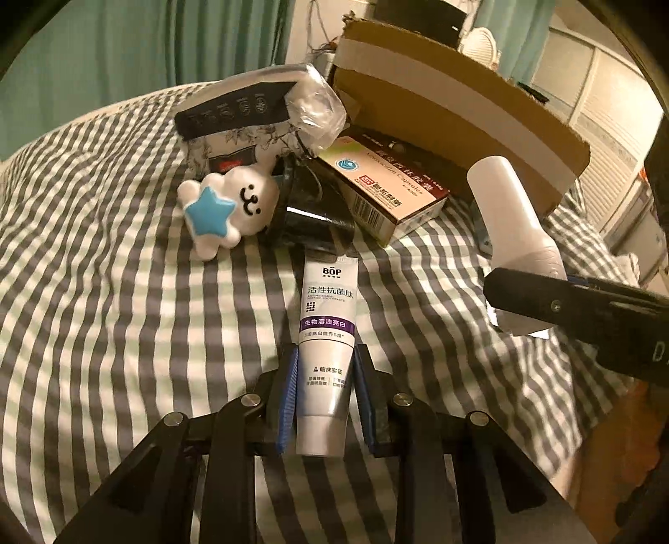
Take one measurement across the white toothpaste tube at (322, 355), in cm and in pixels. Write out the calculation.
Physical span ~ 2.2 cm
Edges: (299, 354), (351, 357)
Apparent span = sqrt((351 - 299)**2 + (357 - 354)**2) = 52 px
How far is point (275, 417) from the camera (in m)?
0.070
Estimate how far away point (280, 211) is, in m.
0.131
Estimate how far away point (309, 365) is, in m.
0.103
